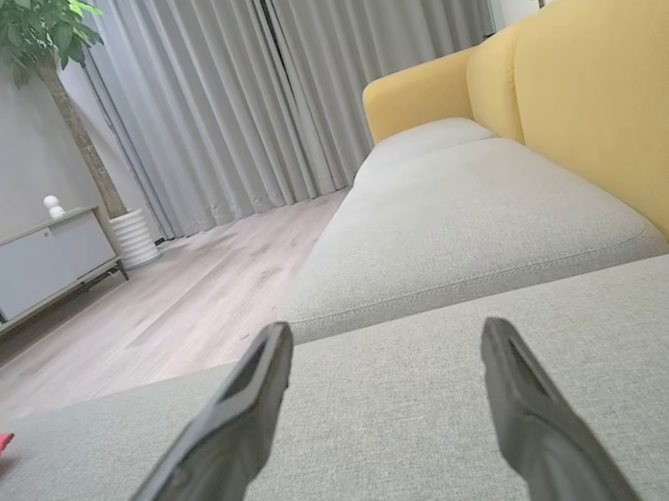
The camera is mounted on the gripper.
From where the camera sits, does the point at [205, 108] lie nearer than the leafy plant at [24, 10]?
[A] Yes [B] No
B
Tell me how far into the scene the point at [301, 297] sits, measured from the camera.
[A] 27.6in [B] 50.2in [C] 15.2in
A
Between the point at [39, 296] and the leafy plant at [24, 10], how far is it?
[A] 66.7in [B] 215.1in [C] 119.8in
A
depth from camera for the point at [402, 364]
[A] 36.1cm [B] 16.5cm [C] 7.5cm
A
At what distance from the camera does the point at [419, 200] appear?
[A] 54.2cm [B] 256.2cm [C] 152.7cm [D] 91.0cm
D
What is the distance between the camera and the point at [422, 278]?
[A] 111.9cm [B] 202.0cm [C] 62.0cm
C
